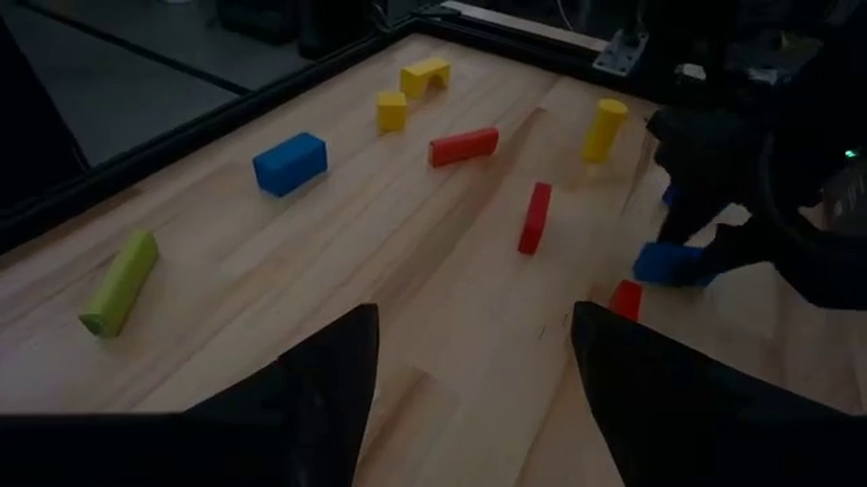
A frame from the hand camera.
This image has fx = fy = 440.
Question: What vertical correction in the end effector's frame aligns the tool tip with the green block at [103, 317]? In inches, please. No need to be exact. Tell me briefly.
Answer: It's 3 inches down in the gripper's frame.

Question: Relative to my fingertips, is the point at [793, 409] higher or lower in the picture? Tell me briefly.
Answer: The point at [793, 409] is lower in the picture.

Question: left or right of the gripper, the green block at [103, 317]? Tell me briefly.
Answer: Left for the green block at [103, 317].

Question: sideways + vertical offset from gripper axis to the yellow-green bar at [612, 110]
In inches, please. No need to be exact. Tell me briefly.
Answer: It needs 6 inches to the right and 1 inch up.

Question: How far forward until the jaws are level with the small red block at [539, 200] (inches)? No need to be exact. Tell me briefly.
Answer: 10 inches more.

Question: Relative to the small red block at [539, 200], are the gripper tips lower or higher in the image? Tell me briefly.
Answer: The gripper tips are lower in the image.

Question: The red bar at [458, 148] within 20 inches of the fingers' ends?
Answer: yes

